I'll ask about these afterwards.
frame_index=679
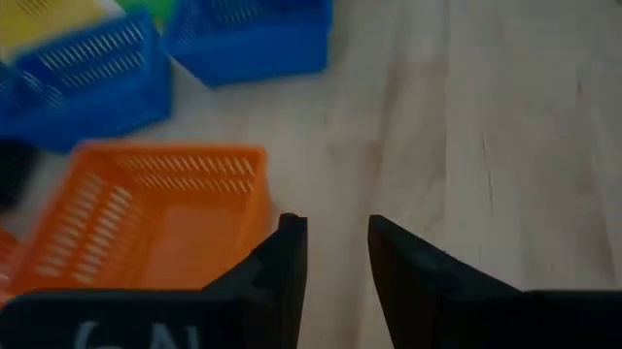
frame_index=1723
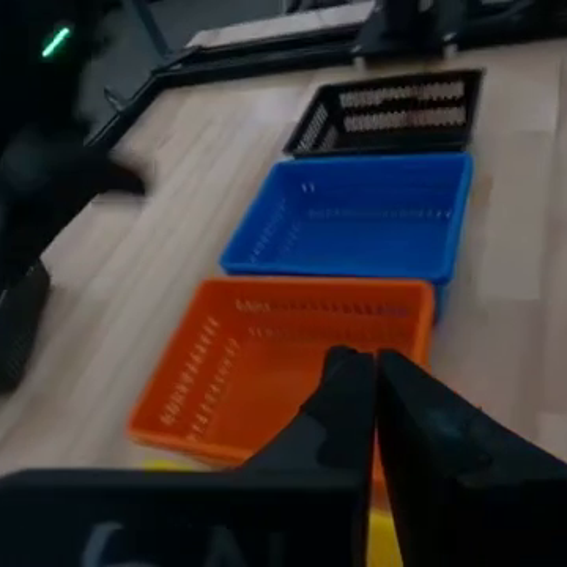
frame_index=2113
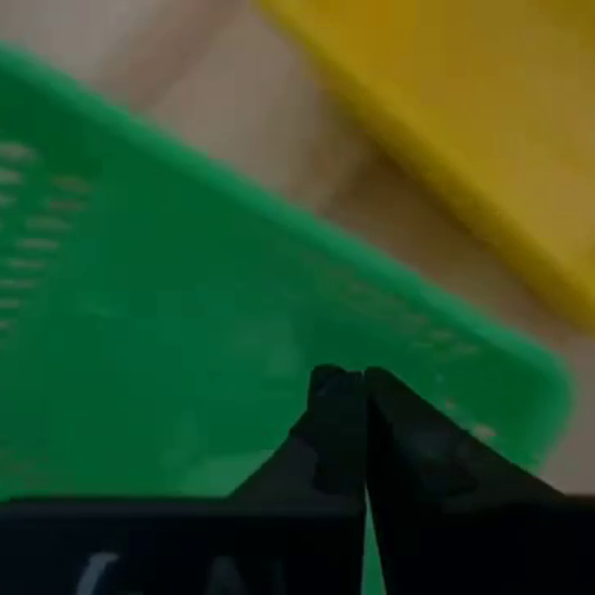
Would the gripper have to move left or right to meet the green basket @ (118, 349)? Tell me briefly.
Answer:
Left, I think.
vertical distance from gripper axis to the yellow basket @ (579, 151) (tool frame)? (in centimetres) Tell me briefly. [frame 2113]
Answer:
Around 4.3 cm up, I think.
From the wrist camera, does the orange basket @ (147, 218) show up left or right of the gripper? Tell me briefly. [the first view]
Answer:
Hmm, left.
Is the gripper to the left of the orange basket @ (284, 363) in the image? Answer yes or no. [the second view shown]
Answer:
No
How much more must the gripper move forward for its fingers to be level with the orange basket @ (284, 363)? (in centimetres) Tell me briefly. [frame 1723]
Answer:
Approx. 21.5 cm.
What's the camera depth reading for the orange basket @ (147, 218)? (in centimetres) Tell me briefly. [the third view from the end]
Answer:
25.6 cm.
